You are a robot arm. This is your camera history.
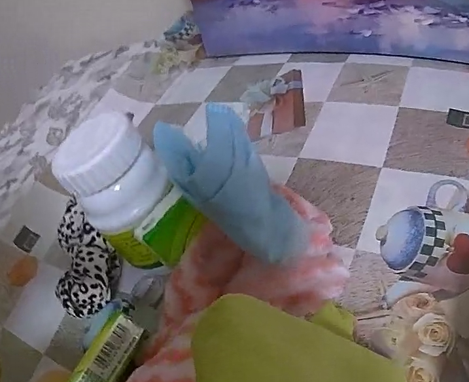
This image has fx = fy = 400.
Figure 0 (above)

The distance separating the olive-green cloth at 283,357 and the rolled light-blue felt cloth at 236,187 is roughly 7.2 centimeters.
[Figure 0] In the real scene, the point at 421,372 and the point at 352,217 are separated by 10.5 centimeters, point to point.
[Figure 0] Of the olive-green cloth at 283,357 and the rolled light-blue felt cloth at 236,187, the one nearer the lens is the olive-green cloth.
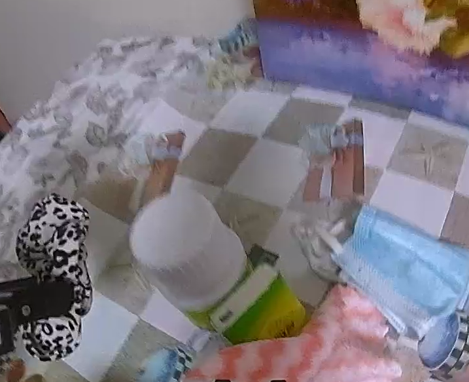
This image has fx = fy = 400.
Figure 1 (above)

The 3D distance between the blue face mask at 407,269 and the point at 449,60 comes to 19.8 centimeters.
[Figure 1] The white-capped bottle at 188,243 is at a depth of 20.7 centimeters.
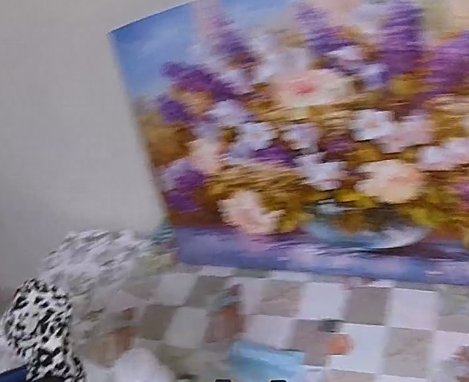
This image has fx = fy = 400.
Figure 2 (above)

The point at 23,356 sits 18.7 centimeters from the camera.
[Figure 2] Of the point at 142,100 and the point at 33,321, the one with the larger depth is the point at 142,100.
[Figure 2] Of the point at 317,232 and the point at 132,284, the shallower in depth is the point at 317,232.
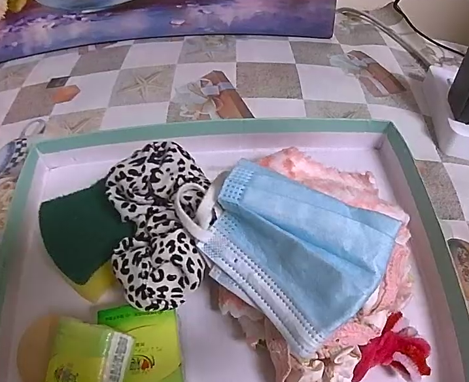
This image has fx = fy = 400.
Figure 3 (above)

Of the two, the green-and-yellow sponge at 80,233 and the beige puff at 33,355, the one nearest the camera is the beige puff.
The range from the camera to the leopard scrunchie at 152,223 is 22.3 centimeters.
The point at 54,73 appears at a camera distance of 43.4 centimeters.
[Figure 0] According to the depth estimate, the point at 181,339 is 17.0 centimeters from the camera.
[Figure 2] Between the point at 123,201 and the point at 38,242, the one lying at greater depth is the point at 38,242.
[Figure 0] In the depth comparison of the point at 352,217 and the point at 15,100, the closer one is the point at 352,217.
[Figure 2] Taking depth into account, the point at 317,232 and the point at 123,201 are 42.3 centimeters apart.
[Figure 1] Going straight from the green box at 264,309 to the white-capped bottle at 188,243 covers 5.7 centimeters.
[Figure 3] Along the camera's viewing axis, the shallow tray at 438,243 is 24.5 centimeters out.
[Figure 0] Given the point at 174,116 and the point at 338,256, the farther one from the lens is the point at 174,116.
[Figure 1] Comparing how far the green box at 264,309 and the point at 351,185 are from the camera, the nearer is the green box at 264,309.
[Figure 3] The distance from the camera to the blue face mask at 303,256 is 18.1 centimeters.
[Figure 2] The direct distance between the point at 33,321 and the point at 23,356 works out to 2.3 centimeters.
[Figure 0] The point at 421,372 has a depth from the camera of 16.5 centimeters.
